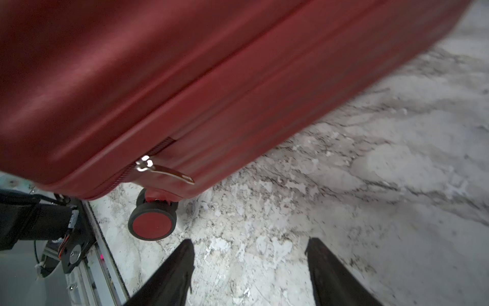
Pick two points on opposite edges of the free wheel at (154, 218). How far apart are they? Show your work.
Physical span ≈ 4.9 cm
Opposite edges: (133, 210), (175, 227)
Span in pixels = √((175 - 133)² + (227 - 210)²) = 45 px
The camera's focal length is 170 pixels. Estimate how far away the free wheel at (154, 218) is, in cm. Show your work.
Depth = focal length × physical span / span in pixels = 170 × 4.9 / 45 = 18.5 cm
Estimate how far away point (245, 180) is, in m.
0.247
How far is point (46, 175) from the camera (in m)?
0.096
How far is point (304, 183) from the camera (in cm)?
21.2
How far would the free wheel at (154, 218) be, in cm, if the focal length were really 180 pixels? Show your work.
Depth = focal length × physical span / span in pixels = 180 × 4.9 / 45 = 19.6 cm
